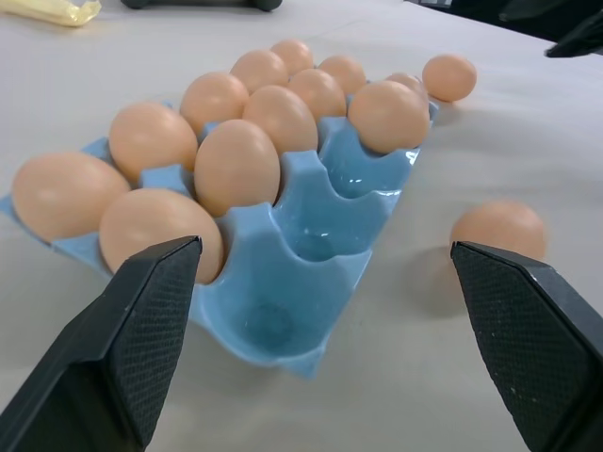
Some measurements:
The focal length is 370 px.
<question>What distance is point (282, 166) from the camera at? Tell me briefly.</question>
<answer>0.174 metres or so.</answer>
<question>Less than 0.1 metres between the lens and point (294, 87)?</question>
<answer>No</answer>
<question>Tell me: point (105, 183) or point (330, 116), which is nearer the camera? Tell me briefly.</question>
<answer>Point (105, 183), I think.</answer>
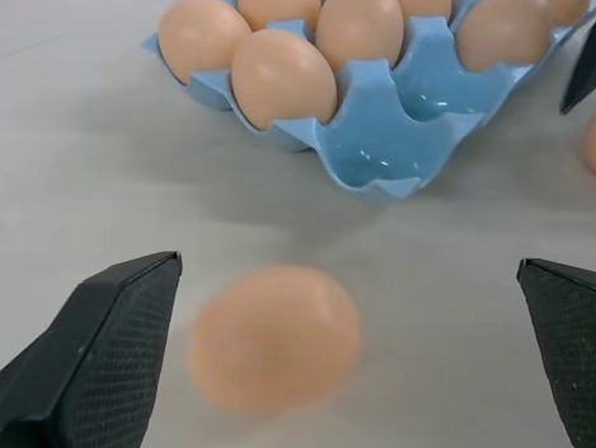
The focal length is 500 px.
<question>What distance is point (248, 84) from the camera at? Tell me briefly.</question>
<answer>0.188 metres or so.</answer>
<question>Less than 0.096 metres between the lens and point (244, 83)?</question>
<answer>No</answer>
<question>Tell me: point (497, 3) or point (379, 261), which is nearer the camera? Tell me briefly.</question>
<answer>Point (379, 261), I think.</answer>
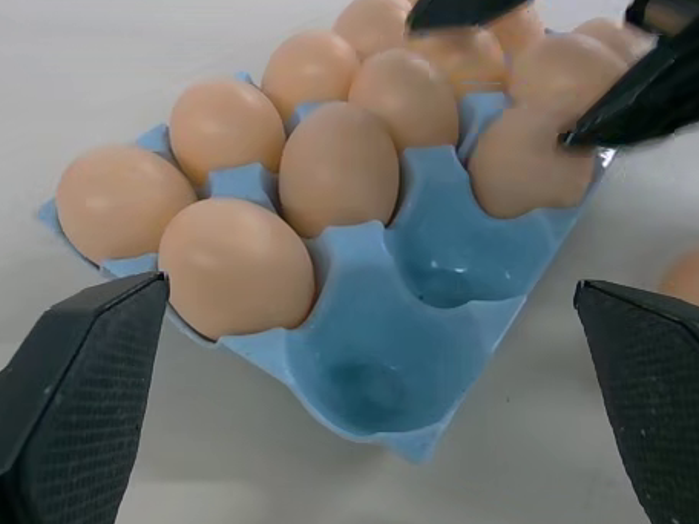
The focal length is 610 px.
<question>What distance is point (396, 244) from the camera at? Tell me briefly.</question>
<answer>0.182 metres or so.</answer>
<question>Less than 0.1 metres between the lens and point (305, 331)?</question>
<answer>No</answer>
